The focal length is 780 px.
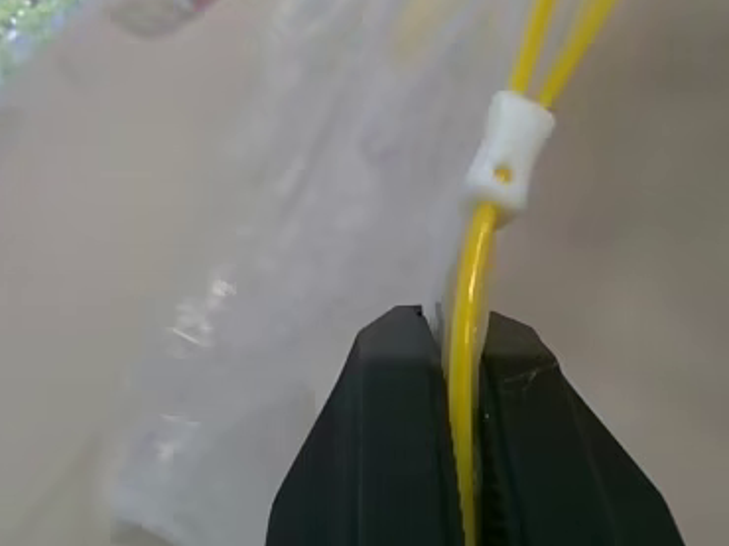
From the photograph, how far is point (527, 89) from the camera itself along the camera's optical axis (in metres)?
0.101

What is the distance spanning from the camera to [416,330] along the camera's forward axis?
80 mm

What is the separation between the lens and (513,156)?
83 millimetres

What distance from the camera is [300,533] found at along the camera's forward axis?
0.063 metres

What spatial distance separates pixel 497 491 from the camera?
0.208ft

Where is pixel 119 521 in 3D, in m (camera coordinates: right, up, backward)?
(-0.054, -0.054, -0.168)

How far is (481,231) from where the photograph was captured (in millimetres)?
80

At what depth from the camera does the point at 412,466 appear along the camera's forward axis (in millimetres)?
64

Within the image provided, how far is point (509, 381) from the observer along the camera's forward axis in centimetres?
7.2

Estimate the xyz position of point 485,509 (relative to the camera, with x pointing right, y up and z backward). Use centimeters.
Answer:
(1.0, -2.0, -6.6)

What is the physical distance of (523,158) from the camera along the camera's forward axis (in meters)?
0.083

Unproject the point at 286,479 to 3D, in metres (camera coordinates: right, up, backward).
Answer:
(-0.007, -0.018, -0.068)
